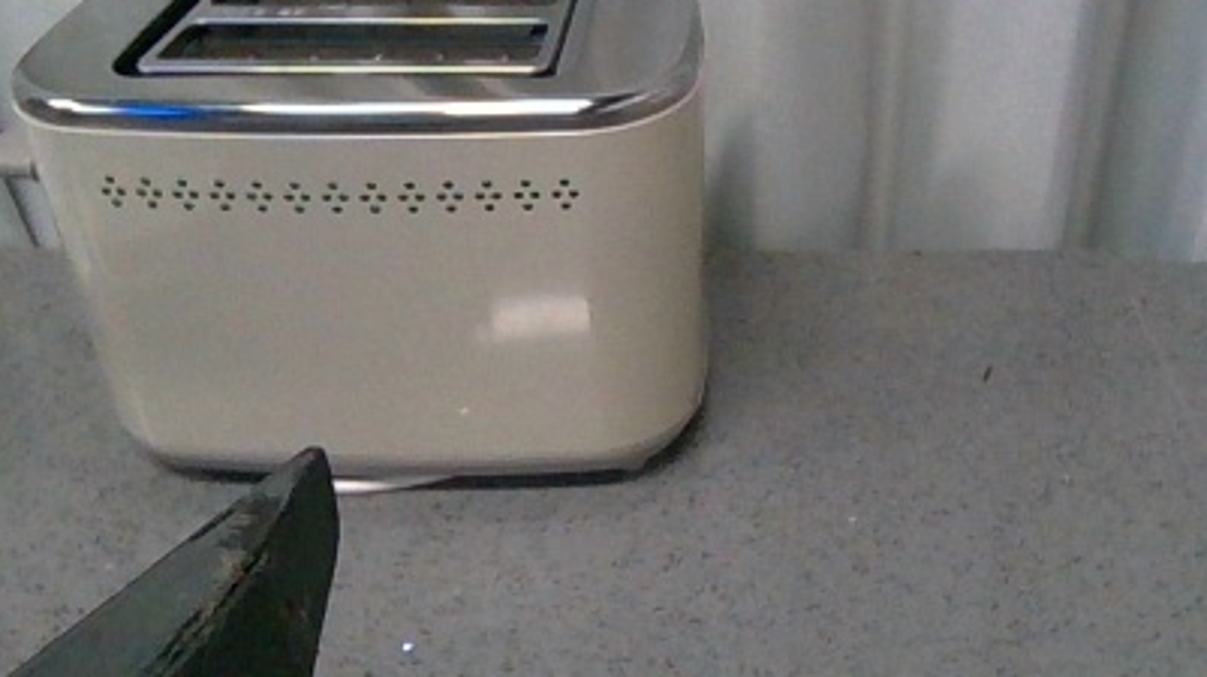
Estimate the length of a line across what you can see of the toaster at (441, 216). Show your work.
True size ≈ 23.4 cm
Opposite edges: (55, 216), (699, 216)
Size in pixels = 699 − 55 = 644 px
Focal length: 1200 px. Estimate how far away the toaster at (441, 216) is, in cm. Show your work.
Distance = focal length × true size ÷ size in pixels = 1200 × 23.4 ÷ 644 = 43.6 cm
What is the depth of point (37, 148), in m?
0.418
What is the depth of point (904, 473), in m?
0.506
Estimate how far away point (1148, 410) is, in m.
0.541
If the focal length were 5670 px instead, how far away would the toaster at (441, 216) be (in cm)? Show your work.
Distance = focal length × true size ÷ size in pixels = 5670 × 23.4 ÷ 644 = 206.0 cm
